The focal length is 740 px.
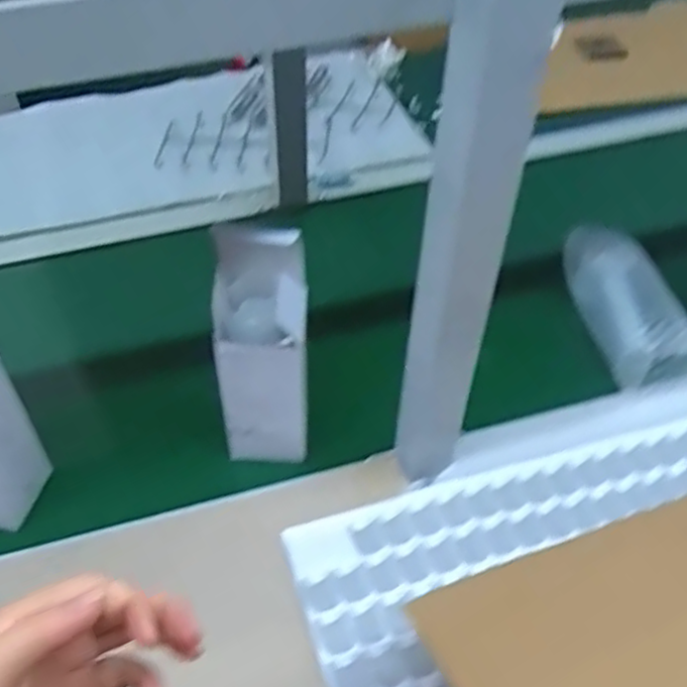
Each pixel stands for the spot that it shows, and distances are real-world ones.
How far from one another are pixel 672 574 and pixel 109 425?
51.9 cm

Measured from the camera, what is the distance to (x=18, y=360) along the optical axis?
3.231ft

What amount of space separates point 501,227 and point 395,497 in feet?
0.892

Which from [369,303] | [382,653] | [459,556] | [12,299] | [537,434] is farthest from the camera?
[12,299]

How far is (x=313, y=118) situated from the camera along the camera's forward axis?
112.8cm

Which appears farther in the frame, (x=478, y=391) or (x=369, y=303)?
(x=369, y=303)

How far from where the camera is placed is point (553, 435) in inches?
28.54

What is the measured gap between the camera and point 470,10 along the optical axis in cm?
40.5

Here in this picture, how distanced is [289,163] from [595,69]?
648 mm

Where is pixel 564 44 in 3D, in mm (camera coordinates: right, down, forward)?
(360, -485, 1294)

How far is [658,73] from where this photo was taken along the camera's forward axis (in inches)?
54.15

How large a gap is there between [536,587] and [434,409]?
0.189m

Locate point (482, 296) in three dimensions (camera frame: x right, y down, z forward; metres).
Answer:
(0.101, -0.033, 0.556)

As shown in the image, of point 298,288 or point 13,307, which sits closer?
point 298,288

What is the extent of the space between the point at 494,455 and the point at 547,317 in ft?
0.612

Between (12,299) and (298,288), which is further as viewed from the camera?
(12,299)

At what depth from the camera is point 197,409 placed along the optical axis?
74.8 centimetres

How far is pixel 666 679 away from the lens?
442mm

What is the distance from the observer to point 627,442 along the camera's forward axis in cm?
71.6

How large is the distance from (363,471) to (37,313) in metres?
0.527

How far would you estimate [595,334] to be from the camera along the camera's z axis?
82.4 centimetres

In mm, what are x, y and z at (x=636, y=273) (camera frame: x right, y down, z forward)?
(302, -69, 800)

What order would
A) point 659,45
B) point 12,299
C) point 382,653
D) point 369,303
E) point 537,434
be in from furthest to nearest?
point 659,45
point 12,299
point 369,303
point 537,434
point 382,653
